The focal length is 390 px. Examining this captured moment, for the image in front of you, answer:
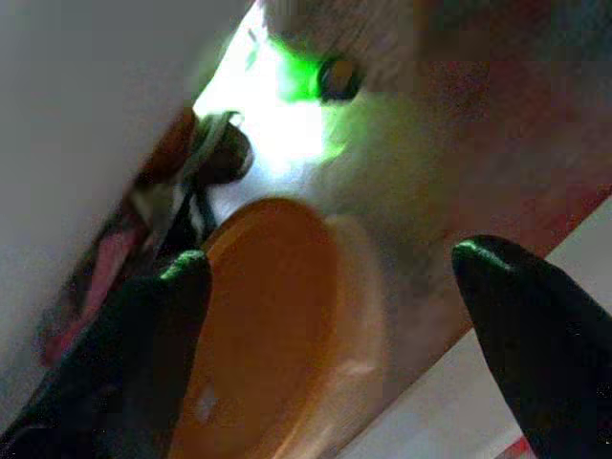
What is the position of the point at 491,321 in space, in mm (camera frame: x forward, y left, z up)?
(87, -42, -22)

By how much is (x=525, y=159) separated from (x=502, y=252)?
0.100 metres

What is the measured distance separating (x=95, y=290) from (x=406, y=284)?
0.266m

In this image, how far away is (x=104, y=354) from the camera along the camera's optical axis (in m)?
0.060

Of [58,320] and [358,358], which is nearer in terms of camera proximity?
[358,358]

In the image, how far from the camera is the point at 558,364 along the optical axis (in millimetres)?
65

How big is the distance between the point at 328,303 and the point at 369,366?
34 millimetres

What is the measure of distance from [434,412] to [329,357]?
4.5cm

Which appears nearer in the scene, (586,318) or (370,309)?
(586,318)

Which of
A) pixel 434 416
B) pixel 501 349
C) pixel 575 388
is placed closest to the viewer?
pixel 575 388

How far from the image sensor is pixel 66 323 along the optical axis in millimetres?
335

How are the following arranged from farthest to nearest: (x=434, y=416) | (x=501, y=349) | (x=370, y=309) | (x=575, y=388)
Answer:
(x=370, y=309)
(x=434, y=416)
(x=501, y=349)
(x=575, y=388)

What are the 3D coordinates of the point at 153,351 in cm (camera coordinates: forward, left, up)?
(6.5, 2.5, -2.1)

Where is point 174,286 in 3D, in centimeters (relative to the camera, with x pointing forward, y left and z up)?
(7.7, 2.6, -1.2)

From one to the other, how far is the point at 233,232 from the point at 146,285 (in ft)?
0.628

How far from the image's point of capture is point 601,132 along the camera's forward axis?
0.145 metres

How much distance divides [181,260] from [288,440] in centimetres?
10.7

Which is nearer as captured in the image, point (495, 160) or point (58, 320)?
point (495, 160)

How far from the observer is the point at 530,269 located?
77mm

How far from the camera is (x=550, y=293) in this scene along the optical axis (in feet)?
0.229

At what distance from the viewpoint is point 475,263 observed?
0.092m

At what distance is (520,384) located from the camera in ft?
0.251

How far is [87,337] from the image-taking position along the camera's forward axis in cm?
6.4
